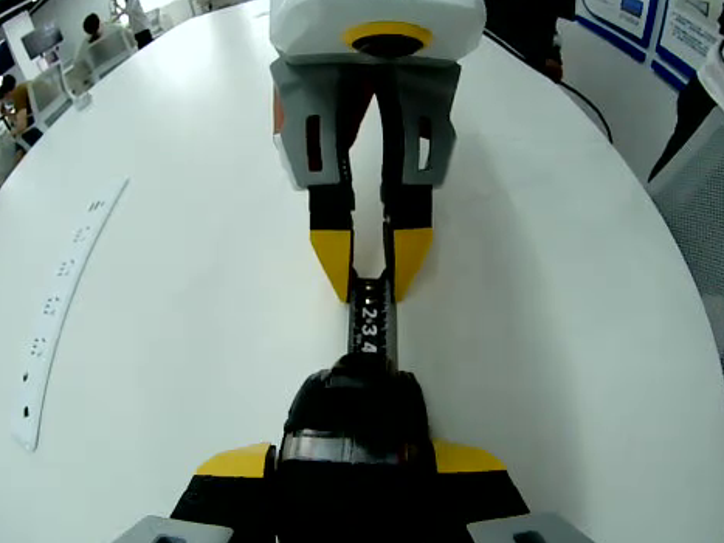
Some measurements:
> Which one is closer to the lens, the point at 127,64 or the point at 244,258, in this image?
Closer: the point at 244,258
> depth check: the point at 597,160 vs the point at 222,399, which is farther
It would be the point at 597,160.
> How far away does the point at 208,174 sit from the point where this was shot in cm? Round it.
About 28 cm from the camera.
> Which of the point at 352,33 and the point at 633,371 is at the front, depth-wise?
The point at 352,33, it seems.
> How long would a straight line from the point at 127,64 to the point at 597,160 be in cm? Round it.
131 cm or so.
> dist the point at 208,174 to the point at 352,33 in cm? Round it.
Approximately 24 cm.
